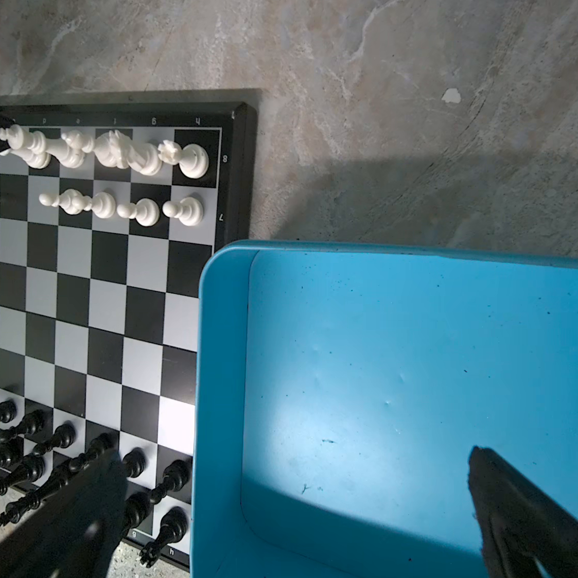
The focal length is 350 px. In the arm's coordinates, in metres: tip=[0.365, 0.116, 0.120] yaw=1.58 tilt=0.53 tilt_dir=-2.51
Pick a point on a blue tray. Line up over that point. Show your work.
Blue tray: at (428, 367)
Where the gripper would land: (353, 356)
Gap right in the picture ≈ 0.039 m
Gap up in the picture ≈ -0.002 m
Picture right, in the arm's axes = (cos(yaw), sin(yaw)) = (cos(1.58), sin(1.58)) = (-0.009, 1.000)
Picture up, in the arm's axes = (-sin(yaw), cos(yaw)) = (-1.000, -0.009)
Move = gap right × picture right + gap up × picture up = 0.039 × (-0.009, 1.000) + (-0.002) × (-1.000, -0.009) = (0.002, 0.039) m
Target = tip + move = (0.365, 0.116) + (0.002, 0.039) = (0.367, 0.155) m
Length of the move = √(0.002² + 0.039²) = 0.039 m
Lined up before the move (within 0.02 m)? 0.039 ≥ 0.02, so no
